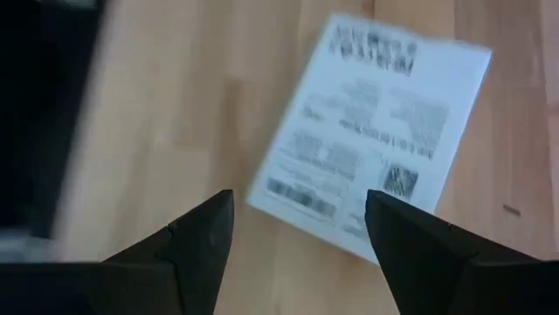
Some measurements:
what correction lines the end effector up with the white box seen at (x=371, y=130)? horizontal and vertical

Jog 3.4 centimetres to the right and 2.0 centimetres up.

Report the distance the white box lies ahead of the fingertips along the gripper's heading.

The white box is 3.5 centimetres ahead.

